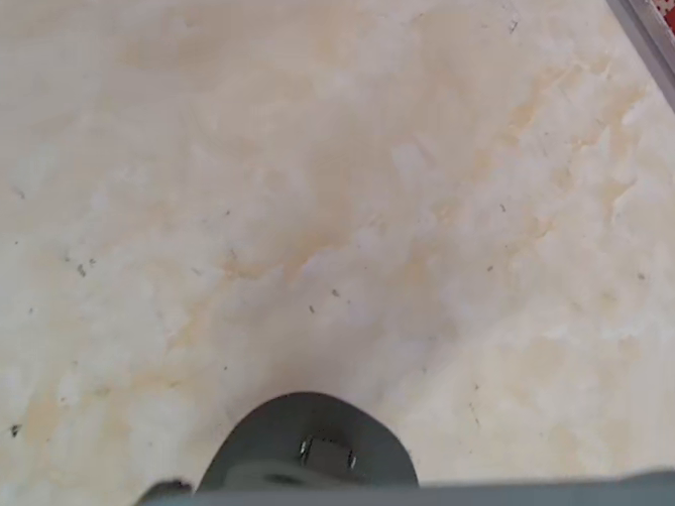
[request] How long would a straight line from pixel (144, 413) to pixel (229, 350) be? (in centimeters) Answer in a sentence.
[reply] I'd say 3.6 centimetres.
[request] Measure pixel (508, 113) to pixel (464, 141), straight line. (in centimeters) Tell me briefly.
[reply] About 2.6 centimetres.
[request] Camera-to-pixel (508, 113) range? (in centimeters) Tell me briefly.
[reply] Estimated at 30.9 centimetres.
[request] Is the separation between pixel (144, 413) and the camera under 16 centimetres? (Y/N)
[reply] N
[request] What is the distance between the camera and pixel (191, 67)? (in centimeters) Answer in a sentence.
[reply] Its depth is about 30.5 centimetres.
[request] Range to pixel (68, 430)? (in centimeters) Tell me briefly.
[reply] Close to 28.0 centimetres.
